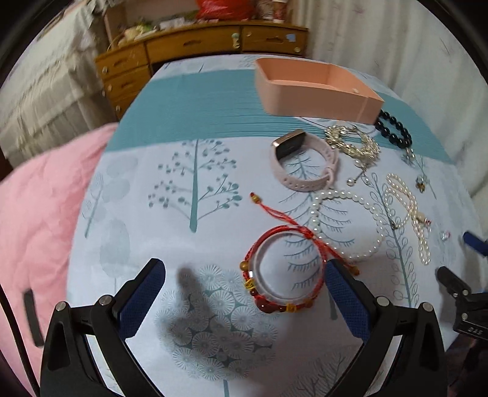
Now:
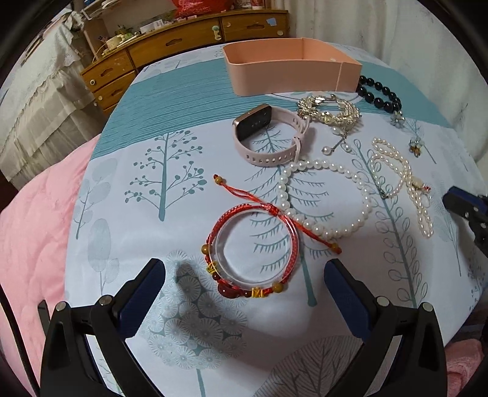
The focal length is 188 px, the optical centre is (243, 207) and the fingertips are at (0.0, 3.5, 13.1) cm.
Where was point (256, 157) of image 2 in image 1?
[294, 182]
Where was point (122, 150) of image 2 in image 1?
[144, 149]
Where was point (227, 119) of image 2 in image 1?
[259, 137]
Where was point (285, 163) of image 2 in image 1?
[316, 189]
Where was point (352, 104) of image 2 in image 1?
[372, 139]
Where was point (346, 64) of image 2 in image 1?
[371, 100]
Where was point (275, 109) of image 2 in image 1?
[309, 135]
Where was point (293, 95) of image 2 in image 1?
[319, 121]
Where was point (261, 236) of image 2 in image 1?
[294, 256]
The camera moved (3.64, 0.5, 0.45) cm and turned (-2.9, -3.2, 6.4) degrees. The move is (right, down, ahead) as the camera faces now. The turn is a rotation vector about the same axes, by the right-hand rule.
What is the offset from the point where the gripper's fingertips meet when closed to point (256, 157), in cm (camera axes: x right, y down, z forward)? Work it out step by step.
In image 1: (294, 182)
Lens distortion: small
With the camera's turn undone = (294, 182) rotated by (2.9, 3.2, -6.4) degrees = (302, 165)
Parallax in x = 302 − 256 = 46 px
Pixels from centre = 302 − 243 = 59 px
Depth = (focal length × move right − pixels from centre × move ahead) ÷ parallax = (188 × 3.64 − 59 × 0.45) ÷ 46 = (684.32 − 26.55) ÷ 46 = 657.77 ÷ 46 = 14.3 cm
Right of the camera = (x − centre x) × depth ÷ focal length = (256 − 243) × 14.3 ÷ 188 = 1.0 cm
Down from the camera = (y − centre y) × depth ÷ focal length = (157 − 207) × 14.3 ÷ 188 = -3.8 cm
From the fingertips = (right, down, depth) − fingertips = (1.0, -3.8, 14.3) − (0.0, 3.5, 13.1) = (1.0, -7.3, 1.2) cm
Would the fingertips close on that exact spot? no
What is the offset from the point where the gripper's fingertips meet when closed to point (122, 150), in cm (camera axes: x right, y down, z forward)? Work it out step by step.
In image 1: (144, 149)
Lens distortion: too large to triangulate
Estimated depth ≈ 18.9 cm
Right of the camera ≈ -14.8 cm
Down from the camera ≈ -7.0 cm
From the fingertips = (right, down, depth) − fingertips = (-14.8, -7.0, 18.9) − (0.0, 3.5, 13.1) = (-14.8, -10.5, 5.8) cm
Would the fingertips close on that exact spot? no
